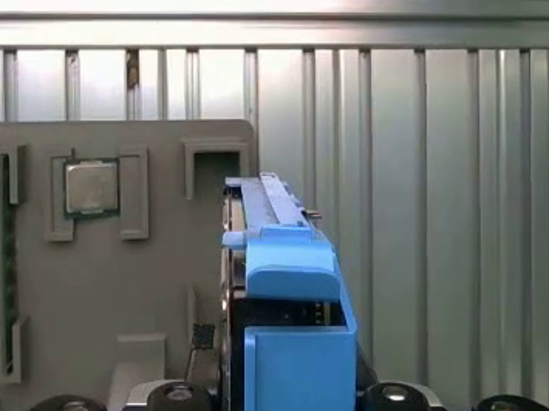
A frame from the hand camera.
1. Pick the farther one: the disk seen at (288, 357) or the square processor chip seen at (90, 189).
The square processor chip
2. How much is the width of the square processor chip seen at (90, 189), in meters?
0.033 m
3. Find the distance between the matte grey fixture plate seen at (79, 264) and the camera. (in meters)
0.398 m
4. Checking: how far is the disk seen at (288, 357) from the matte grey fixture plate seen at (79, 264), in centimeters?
31.6 cm
